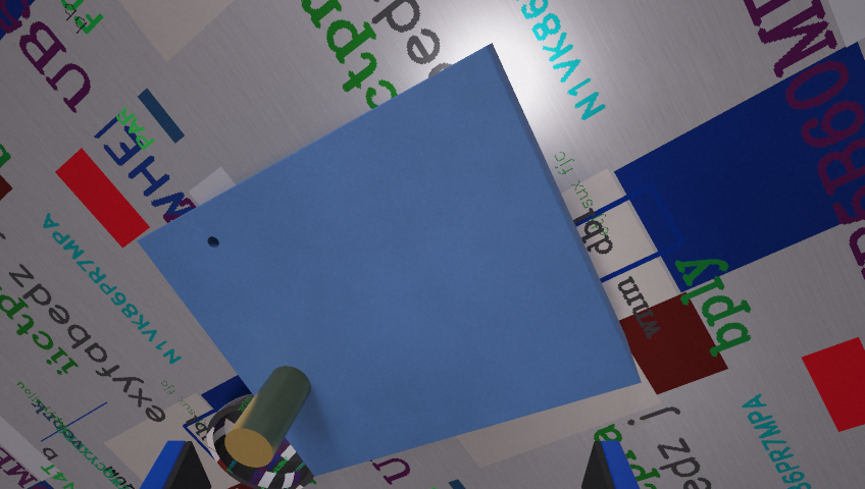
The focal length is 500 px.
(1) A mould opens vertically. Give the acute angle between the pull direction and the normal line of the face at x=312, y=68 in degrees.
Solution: ~0 deg
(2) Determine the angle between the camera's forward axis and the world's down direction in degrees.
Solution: ~25 deg
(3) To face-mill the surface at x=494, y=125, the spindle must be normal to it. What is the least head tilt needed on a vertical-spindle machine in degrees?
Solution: ~0 deg
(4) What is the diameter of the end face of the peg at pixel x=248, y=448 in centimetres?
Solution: ~2 centimetres
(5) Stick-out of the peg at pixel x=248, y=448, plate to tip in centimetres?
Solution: ~4 centimetres
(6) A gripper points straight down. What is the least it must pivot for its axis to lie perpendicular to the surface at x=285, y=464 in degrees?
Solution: ~0 deg
